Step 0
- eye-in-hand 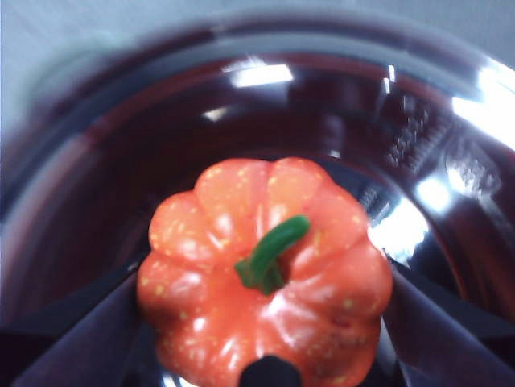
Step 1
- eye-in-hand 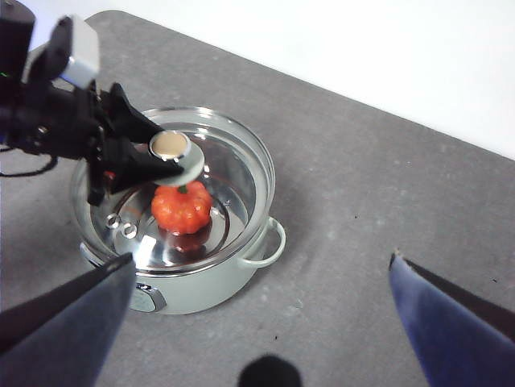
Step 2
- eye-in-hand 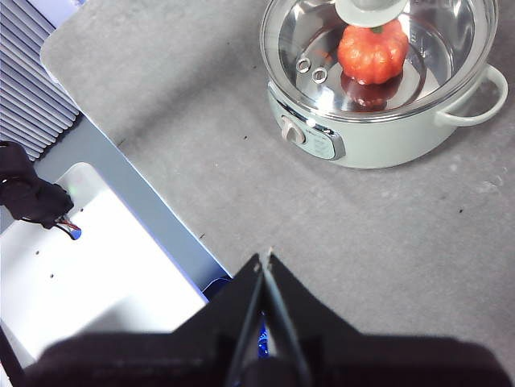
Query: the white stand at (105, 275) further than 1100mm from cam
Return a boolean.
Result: false
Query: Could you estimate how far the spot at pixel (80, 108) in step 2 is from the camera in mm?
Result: roughly 640mm
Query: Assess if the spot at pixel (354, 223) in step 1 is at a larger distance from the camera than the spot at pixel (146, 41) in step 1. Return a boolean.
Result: false
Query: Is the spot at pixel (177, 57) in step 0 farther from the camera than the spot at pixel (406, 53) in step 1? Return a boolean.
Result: false
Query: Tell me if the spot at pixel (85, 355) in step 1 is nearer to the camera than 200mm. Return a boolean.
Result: true
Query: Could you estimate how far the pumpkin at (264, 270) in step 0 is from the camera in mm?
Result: roughly 91mm
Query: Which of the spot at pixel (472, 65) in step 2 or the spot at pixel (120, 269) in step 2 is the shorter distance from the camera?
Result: the spot at pixel (472, 65) in step 2
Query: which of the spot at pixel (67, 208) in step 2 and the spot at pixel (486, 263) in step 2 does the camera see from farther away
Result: the spot at pixel (67, 208) in step 2
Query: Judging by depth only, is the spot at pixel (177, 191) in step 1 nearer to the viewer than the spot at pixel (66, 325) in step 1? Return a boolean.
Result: false
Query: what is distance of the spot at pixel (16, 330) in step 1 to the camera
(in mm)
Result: roughly 77mm
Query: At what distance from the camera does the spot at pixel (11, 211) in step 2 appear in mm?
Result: roughly 484mm
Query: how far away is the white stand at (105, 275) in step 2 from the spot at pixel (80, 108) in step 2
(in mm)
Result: roughly 308mm
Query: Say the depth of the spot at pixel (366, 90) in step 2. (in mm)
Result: roughly 471mm
